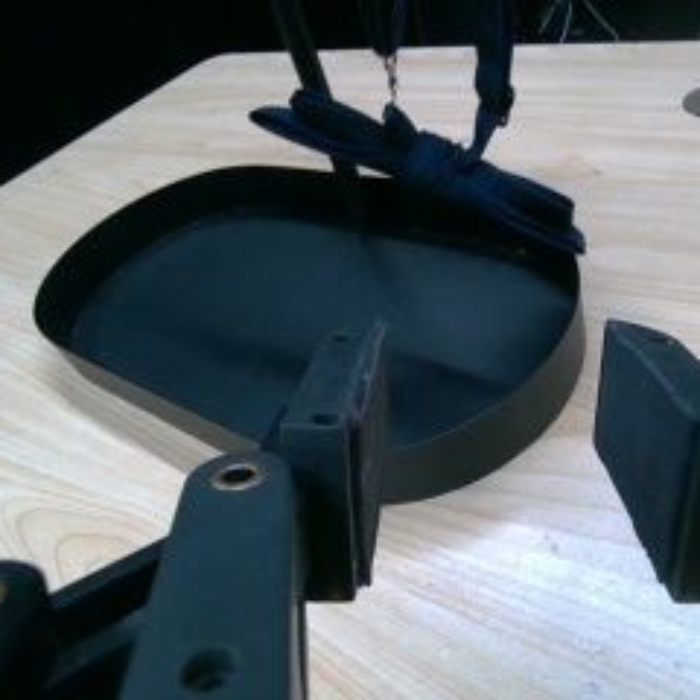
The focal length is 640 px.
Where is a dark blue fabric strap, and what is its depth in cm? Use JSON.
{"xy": [453, 185], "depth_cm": 21.5}
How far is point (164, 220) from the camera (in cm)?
39.4
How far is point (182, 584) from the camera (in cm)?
5.5
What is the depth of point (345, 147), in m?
0.209
